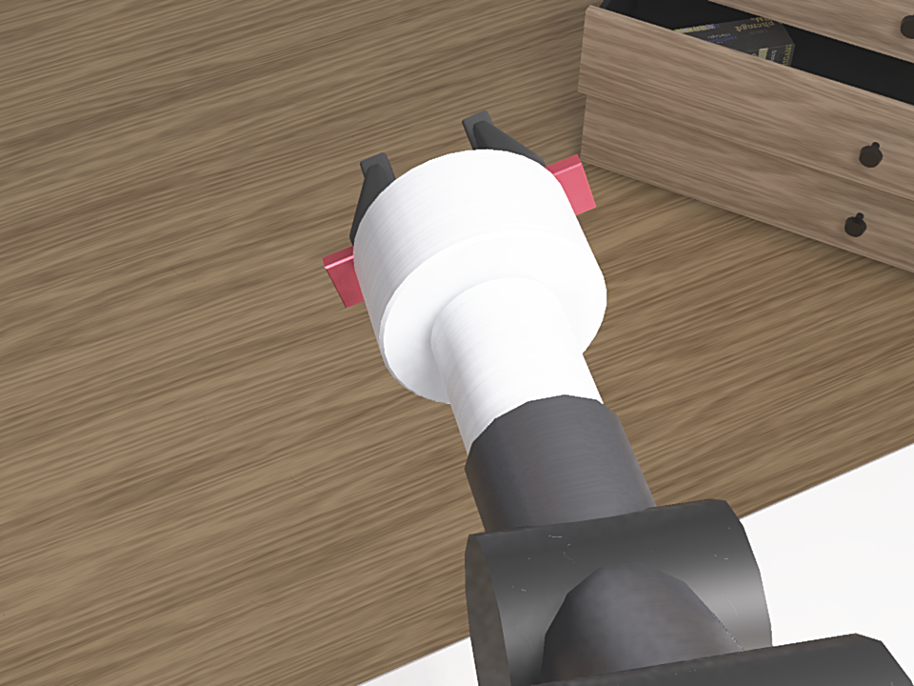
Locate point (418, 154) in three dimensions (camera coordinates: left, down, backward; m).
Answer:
(0.052, -0.254, -2.404)

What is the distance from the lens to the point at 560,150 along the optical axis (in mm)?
2418

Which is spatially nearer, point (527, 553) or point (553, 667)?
point (553, 667)

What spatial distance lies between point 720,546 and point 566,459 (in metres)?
0.055

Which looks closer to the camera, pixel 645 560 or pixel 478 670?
pixel 645 560

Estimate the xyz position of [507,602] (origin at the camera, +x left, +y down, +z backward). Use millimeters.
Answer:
(-13, 69, -470)

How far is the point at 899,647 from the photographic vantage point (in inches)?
34.82

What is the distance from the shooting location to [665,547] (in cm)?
48.3

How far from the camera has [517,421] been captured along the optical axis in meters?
0.530

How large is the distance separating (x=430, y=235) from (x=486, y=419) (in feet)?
0.223

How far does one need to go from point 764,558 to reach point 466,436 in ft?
1.330

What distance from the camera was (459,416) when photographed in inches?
22.01

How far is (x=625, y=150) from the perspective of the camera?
7.642ft

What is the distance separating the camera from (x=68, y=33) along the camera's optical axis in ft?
8.376

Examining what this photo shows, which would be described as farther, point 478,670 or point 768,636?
point 478,670

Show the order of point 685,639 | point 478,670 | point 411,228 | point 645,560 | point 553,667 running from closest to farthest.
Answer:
point 685,639
point 553,667
point 645,560
point 478,670
point 411,228

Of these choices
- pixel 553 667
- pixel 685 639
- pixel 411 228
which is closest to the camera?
pixel 685 639

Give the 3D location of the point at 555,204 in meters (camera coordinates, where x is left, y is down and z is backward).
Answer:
(-0.033, -0.046, -0.592)

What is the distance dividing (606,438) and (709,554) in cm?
5.9

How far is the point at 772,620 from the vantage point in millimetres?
893

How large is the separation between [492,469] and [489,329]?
5.3 centimetres

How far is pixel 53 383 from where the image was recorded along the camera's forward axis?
2.121 m

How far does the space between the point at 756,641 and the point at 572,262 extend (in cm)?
15.6
